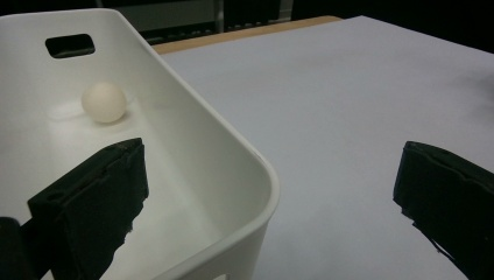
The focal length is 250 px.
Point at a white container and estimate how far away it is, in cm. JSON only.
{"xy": [195, 240], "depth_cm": 17.1}
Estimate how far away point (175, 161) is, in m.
0.21
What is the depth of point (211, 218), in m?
0.18
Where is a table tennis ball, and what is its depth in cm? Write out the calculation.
Pixel: (104, 97)
Edge pixels: (90, 116), (119, 87)
Span in the image = sqrt((119 - 90)^2 + (116 - 87)^2) = 41 px
Actual span: about 4.0 cm
Distance from the camera = focal length * actual span / span in the image = 250 * 4.0 / 41 = 24.4 cm
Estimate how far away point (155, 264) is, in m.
0.16
